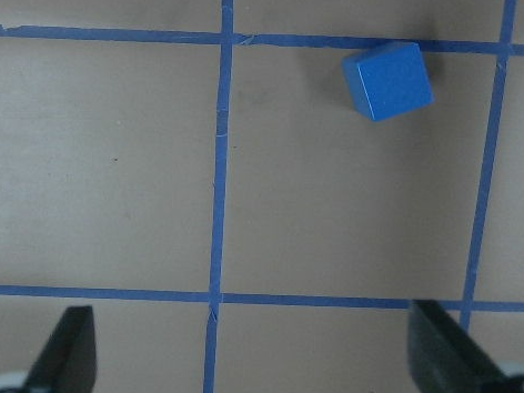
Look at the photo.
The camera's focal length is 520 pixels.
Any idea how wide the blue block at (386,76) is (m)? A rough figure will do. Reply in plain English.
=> The width of the blue block at (386,76) is 0.06m.
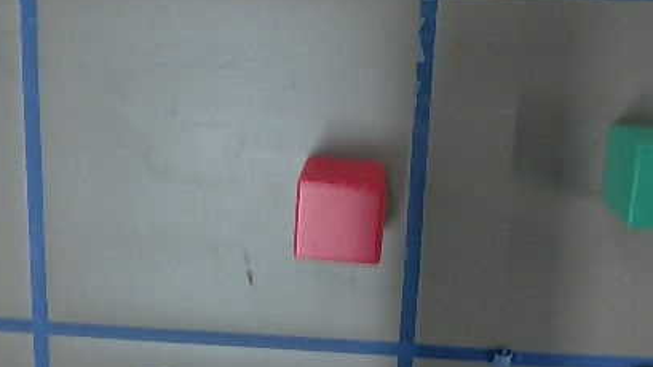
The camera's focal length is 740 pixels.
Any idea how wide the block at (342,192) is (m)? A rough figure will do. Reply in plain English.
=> The width of the block at (342,192) is 0.05m.
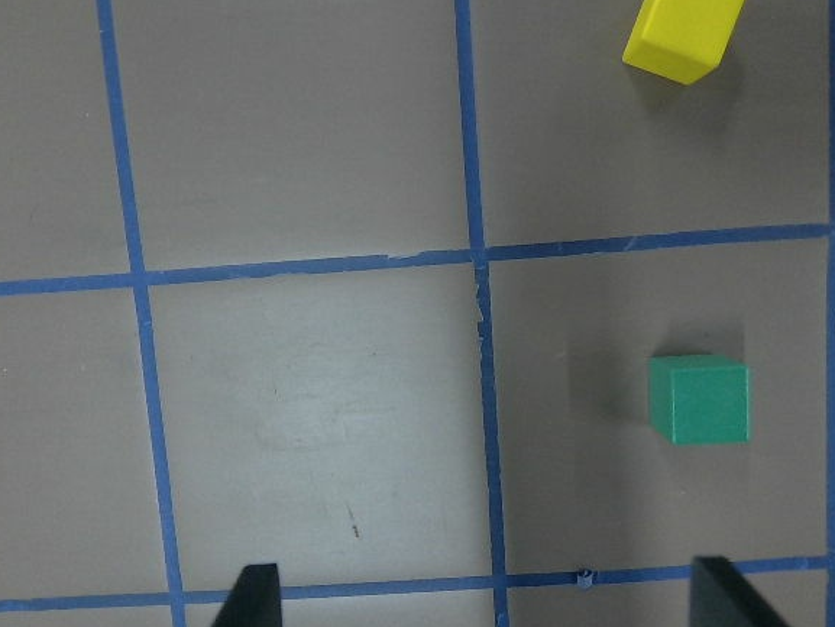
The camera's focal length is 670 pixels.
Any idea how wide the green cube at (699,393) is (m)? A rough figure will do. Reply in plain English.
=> The width of the green cube at (699,393) is 0.06m.
